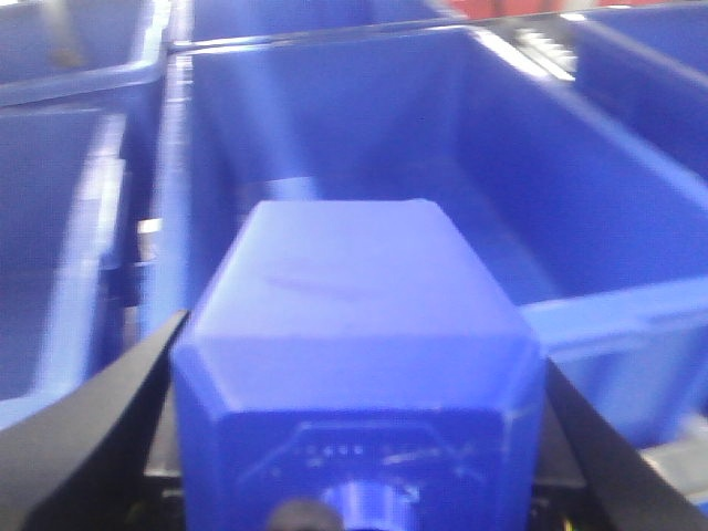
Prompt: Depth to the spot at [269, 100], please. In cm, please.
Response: It's about 63.1 centimetres away.

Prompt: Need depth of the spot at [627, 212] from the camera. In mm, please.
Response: Close to 401 millimetres.

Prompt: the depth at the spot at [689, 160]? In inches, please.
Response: Estimated at 20.7 inches.

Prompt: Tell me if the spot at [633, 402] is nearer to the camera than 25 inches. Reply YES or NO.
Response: YES

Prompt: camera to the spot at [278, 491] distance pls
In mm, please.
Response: I'd say 65 millimetres.

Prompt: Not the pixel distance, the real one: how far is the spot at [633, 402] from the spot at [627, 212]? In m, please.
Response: Around 0.141 metres, point to point.

